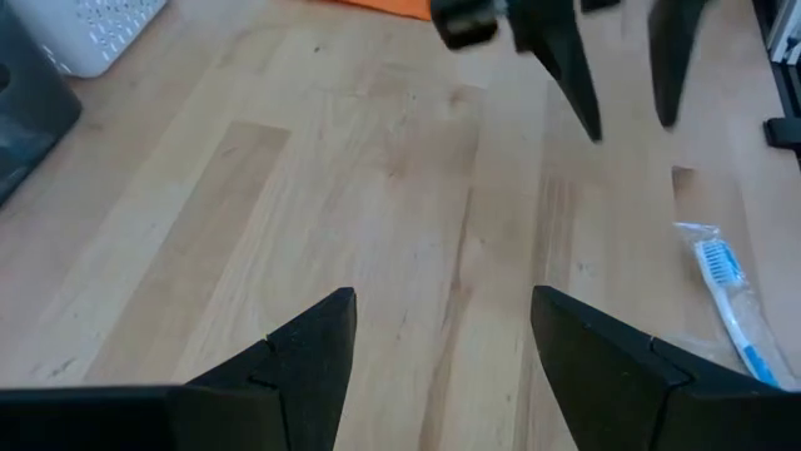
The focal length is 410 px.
If the image were mirrored left to right before planning, on which side, right or left, would the grey bin near (40, 105) appear?
=> right
Suppose the planner mirrors the frame horizontally. Which side, left or right, holds the toothbrush near (721, 271)?
=> left
